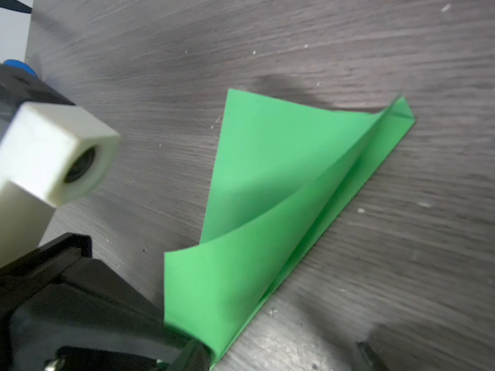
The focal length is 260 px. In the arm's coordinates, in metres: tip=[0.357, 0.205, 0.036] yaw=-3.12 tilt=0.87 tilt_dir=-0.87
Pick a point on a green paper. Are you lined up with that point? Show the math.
Green paper: pixel (298, 157)
Going straight down, the gripper lands at: (305, 339)
Gap right in the image ≈ 0.001 m
Gap up in the image ≈ 0.073 m
Image right, in the arm's axes = (cos(yaw), sin(yaw)) = (cos(-3.12), sin(-3.12)) = (-1.000, -0.022)
Image up, in the arm's axes = (-sin(yaw), cos(yaw)) = (0.022, -1.000)
Move = gap right × image right + gap up × image up = 0.001 × (-1.000, -0.022) + 0.073 × (0.022, -1.000) = (0.001, -0.073) m
Target = tip + move = (0.357, 0.205) + (0.001, -0.073) = (0.358, 0.132) m
Distance to move = √(0.001² + (-0.073)²) = 0.073 m
Lined up (within 0.02 m)? 0.073 ≥ 0.02, so no
